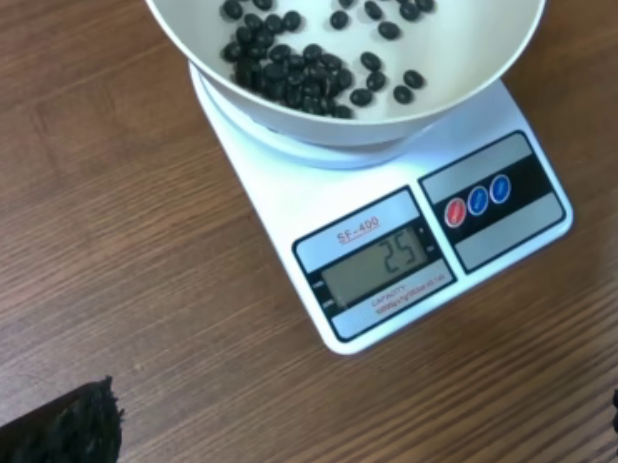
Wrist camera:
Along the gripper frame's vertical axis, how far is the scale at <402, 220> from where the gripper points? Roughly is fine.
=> Down 0.05 m
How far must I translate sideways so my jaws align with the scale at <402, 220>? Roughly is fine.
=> Right 0.01 m
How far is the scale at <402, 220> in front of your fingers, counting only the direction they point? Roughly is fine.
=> 0.18 m
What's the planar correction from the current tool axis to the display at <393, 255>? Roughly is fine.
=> Right 0.01 m, down 0.06 m
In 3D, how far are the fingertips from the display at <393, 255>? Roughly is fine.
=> 0.18 m
